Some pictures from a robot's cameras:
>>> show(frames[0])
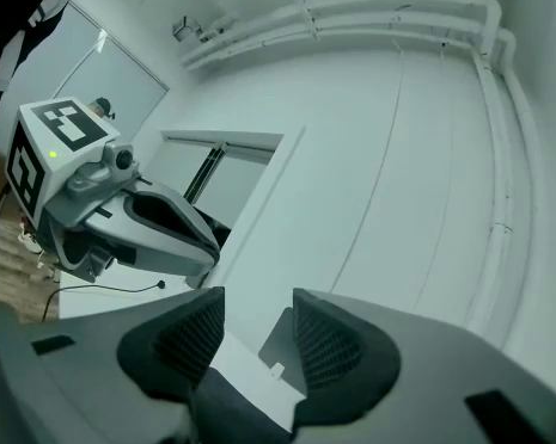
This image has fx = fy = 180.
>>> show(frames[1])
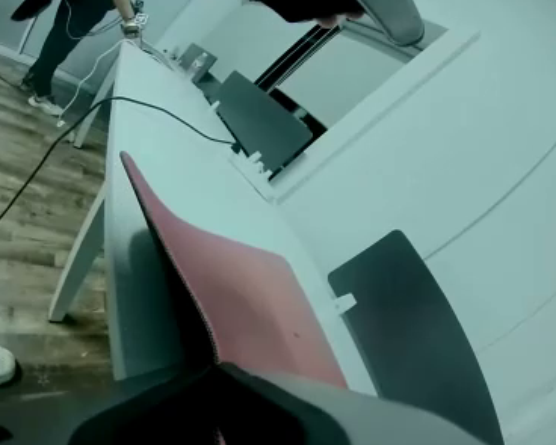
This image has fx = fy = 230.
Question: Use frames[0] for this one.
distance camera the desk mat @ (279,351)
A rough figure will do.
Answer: 62 cm

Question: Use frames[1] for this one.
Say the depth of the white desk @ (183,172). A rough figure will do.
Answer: 41 cm

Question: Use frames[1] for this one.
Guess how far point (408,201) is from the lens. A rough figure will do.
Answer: 71 cm

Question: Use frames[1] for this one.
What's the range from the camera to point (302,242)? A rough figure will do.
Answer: 83 cm

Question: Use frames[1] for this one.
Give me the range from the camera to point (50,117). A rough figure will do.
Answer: 107 cm

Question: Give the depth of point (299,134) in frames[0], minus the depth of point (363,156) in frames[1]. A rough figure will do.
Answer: 17 cm

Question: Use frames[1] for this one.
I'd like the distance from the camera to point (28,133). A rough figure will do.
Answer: 84 cm

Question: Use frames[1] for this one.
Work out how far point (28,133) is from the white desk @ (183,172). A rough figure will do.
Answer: 145 cm

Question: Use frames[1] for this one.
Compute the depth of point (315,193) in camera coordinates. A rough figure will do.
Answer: 85 cm

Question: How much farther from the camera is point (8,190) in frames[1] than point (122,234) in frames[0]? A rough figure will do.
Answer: 50 cm

